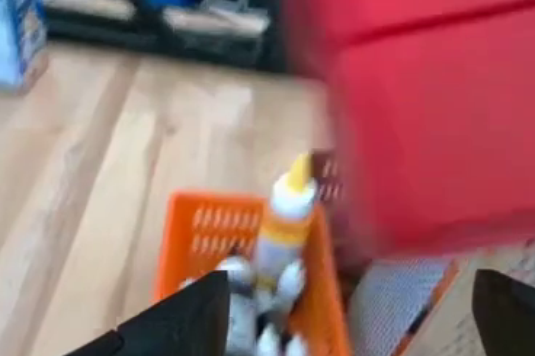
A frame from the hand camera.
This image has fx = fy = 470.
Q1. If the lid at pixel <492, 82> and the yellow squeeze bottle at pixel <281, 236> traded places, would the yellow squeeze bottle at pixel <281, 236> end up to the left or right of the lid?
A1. right

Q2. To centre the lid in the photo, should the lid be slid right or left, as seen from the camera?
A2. left

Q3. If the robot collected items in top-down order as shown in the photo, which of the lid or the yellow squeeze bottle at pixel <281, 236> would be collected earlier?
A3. the lid

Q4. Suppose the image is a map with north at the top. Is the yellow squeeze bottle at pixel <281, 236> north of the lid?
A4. no

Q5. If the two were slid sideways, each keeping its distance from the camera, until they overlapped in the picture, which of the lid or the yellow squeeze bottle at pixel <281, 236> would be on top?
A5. the lid

